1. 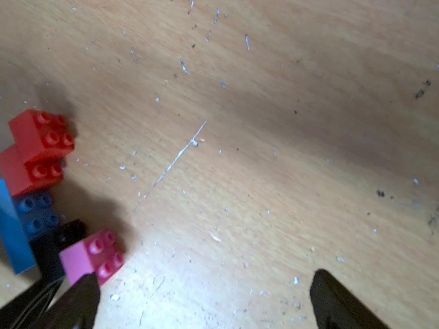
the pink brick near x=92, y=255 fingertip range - 10.3 cm
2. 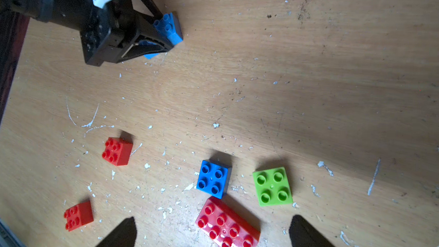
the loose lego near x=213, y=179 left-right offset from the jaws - right by 0.6 cm
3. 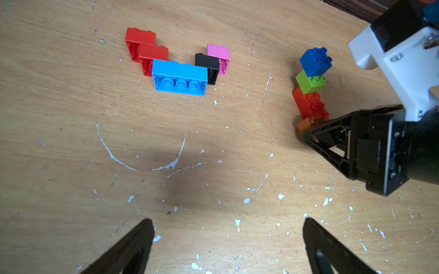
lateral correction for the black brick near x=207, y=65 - left
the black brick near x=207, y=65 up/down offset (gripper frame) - up by 7.7 cm
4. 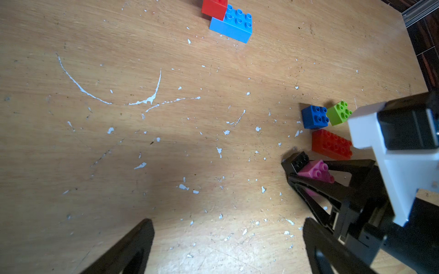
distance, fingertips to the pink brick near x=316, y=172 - 15.4 cm
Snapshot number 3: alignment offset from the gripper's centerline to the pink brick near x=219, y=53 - left by 0.7 cm, up by 9.0 cm
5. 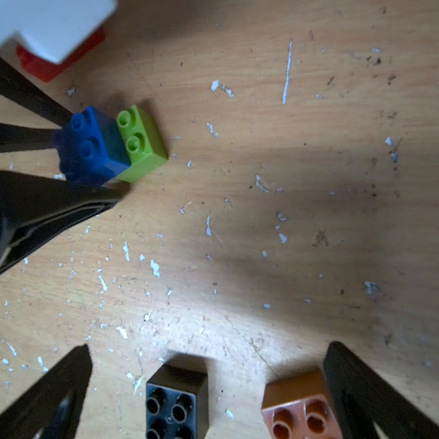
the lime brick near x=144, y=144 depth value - 14.4 cm
